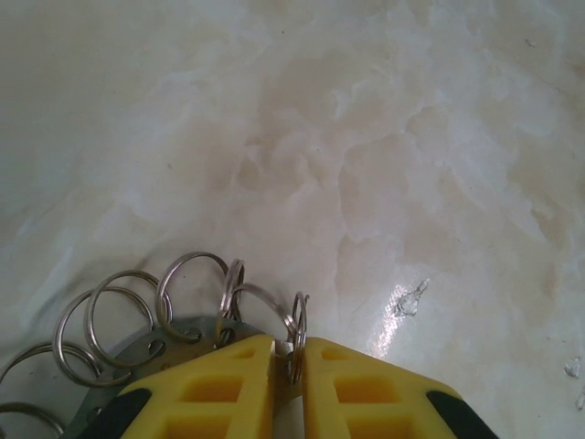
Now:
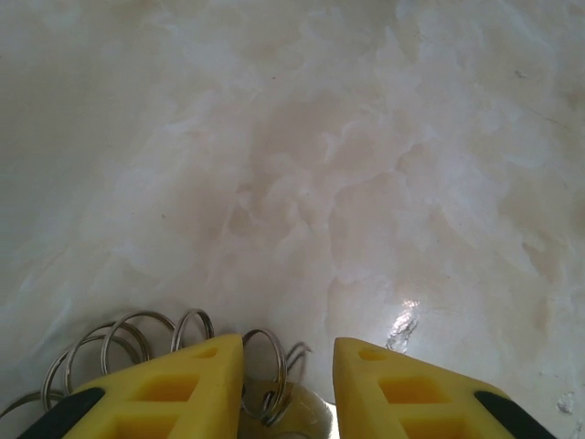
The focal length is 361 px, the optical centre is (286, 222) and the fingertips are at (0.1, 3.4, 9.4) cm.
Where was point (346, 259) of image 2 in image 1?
[357, 217]
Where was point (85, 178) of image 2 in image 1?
[86, 124]
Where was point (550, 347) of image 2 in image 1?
[558, 312]
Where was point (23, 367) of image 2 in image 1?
[23, 315]
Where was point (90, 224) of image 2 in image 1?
[92, 171]
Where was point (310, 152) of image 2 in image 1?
[320, 108]
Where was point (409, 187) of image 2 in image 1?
[419, 149]
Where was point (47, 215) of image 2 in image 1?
[45, 159]
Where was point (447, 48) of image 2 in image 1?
[457, 13]
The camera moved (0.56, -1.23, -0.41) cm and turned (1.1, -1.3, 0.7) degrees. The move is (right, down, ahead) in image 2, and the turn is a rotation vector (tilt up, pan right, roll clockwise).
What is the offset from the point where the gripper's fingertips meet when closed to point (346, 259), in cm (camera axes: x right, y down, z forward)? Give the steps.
Same point in image 1: (357, 217)
Lens distortion: small
With the camera's turn undone = (357, 217) rotated by (-1.1, 1.3, -0.7) degrees = (366, 223)
Disparity in y = 223 - 259 = -36 px
Pixels from centre = 223 - 222 = 1 px
Depth = (focal length × move down - pixels from centre × move ahead) / disparity = (361 × (-1.23) - 1 × (-0.41)) / (-36) = (-444.03 - (-0.41)) / (-36) = -443.62 / (-36) = 12.3 cm
Right of the camera = (x - centre x) × depth / focal length = (346 - 286) × 12.3 / 361 = 2.0 cm
Down from the camera = (y - centre y) × depth / focal length = (259 - 222) × 12.3 / 361 = 1.3 cm
Offset = (right, down, depth) - fingertips = (2.0, 1.3, 12.3) - (0.1, 3.4, 9.4) = (1.9, -2.1, 2.9) cm
Between the fingers? no
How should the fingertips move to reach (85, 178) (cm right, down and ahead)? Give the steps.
Same point in image 1: (86, 124)
Lens distortion: small
With the camera's turn undone = (86, 124) rotated by (-1.1, 1.3, -0.7) degrees = (96, 135)
Disparity in y = 135 - 178 = -43 px
Pixels from centre = 135 - 222 = -87 px
Depth = (focal length × move down - pixels from centre × move ahead) / disparity = (361 × (-1.23) - (-87) × (-0.41)) / (-43) = (-444.03 - 35.67) / (-43) = -479.7 / (-43) = 11.2 cm
Right of the camera = (x - centre x) × depth / focal length = (85 - 286) × 11.2 / 361 = -6.2 cm
Down from the camera = (y - centre y) × depth / focal length = (178 - 222) × 11.2 / 361 = -1.4 cm
Offset = (right, down, depth) - fingertips = (-6.2, -1.4, 11.2) - (0.1, 3.4, 9.4) = (-6.3, -4.8, 1.8) cm
Between the fingers? no
